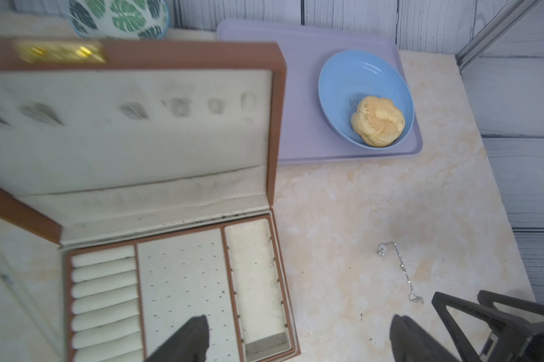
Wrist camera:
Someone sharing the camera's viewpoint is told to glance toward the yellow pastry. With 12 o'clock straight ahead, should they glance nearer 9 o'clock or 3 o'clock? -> 3 o'clock
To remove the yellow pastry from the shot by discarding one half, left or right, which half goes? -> right
